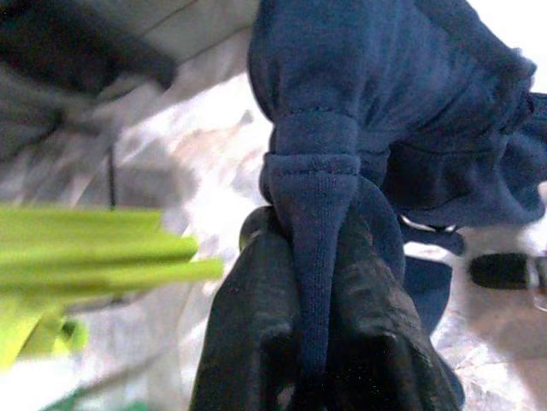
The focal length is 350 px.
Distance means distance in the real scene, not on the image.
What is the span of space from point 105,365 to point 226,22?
41.46 inches

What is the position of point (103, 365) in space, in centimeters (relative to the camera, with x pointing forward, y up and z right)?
(106.2, -49.1, -52.9)

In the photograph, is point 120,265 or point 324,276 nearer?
point 324,276

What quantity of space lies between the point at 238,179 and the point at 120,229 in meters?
0.319

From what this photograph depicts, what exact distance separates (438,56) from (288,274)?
9.4 cm

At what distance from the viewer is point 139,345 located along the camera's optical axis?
1.013 metres

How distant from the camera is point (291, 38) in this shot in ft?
0.248

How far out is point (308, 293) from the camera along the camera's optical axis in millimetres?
63

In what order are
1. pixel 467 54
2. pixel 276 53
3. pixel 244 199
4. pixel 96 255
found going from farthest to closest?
pixel 244 199, pixel 96 255, pixel 467 54, pixel 276 53

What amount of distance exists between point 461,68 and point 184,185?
94.9cm

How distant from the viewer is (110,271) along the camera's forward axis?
58.3 centimetres

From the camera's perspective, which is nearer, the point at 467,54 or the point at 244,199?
the point at 467,54

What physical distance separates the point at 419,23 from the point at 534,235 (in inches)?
28.92

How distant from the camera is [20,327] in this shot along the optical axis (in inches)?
12.88

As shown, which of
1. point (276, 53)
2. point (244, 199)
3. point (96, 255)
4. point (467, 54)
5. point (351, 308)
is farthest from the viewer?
point (244, 199)

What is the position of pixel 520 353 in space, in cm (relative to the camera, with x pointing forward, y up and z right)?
(64.4, -27.5, 45.3)

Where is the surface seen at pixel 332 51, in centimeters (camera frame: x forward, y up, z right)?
(7.4, 3.2, 1.2)

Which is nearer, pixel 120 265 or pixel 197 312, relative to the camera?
pixel 120 265

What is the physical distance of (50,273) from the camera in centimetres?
49.4

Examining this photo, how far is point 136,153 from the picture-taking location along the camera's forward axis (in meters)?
1.107

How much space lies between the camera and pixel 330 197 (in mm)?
67

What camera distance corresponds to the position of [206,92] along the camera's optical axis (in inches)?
40.20

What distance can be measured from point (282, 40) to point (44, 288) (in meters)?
0.537
